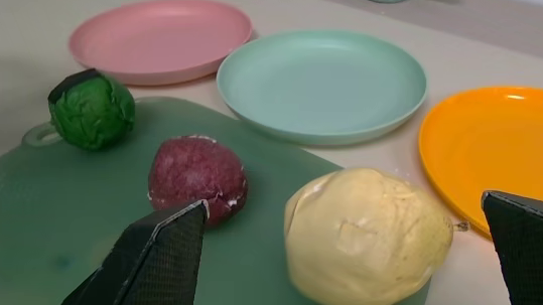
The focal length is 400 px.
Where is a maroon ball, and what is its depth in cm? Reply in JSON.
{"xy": [194, 168], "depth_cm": 22.9}
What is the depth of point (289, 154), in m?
0.314
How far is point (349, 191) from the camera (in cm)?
18.8
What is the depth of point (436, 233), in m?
0.198
